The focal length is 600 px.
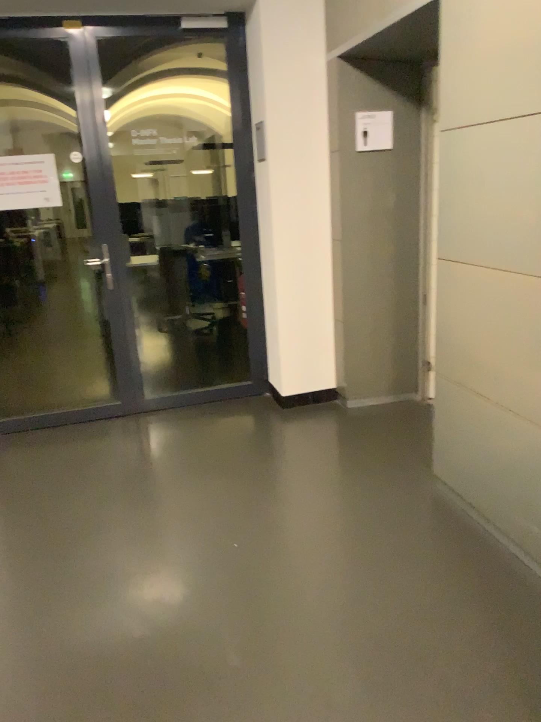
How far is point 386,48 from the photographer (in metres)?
3.14

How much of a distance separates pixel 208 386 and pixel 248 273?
0.86 m

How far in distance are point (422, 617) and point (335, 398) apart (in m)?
2.10

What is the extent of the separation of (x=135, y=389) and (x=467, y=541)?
241cm

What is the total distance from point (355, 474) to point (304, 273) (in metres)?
1.38

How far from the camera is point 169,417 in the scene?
391 centimetres

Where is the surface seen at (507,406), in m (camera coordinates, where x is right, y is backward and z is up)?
(0.87, -2.18, -0.19)

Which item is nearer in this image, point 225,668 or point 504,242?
point 225,668

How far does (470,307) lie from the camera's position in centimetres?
233

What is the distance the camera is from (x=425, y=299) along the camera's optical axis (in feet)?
12.2

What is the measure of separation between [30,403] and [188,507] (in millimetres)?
1875

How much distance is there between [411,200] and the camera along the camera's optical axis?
11.9 ft

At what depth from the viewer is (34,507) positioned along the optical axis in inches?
113

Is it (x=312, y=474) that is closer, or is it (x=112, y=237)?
(x=312, y=474)

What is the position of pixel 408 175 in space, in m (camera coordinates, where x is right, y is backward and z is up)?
(0.83, -3.56, 1.06)

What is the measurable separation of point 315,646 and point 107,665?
662mm

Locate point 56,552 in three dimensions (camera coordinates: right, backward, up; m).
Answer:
(-0.89, -2.49, -0.83)

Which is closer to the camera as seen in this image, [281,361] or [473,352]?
[473,352]

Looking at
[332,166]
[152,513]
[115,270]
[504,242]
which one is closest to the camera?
[504,242]

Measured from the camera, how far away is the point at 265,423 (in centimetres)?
372

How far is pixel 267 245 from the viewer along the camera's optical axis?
12.1 feet

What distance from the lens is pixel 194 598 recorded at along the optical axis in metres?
2.16

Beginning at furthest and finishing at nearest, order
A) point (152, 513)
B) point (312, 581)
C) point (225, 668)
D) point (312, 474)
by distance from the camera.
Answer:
point (312, 474)
point (152, 513)
point (312, 581)
point (225, 668)
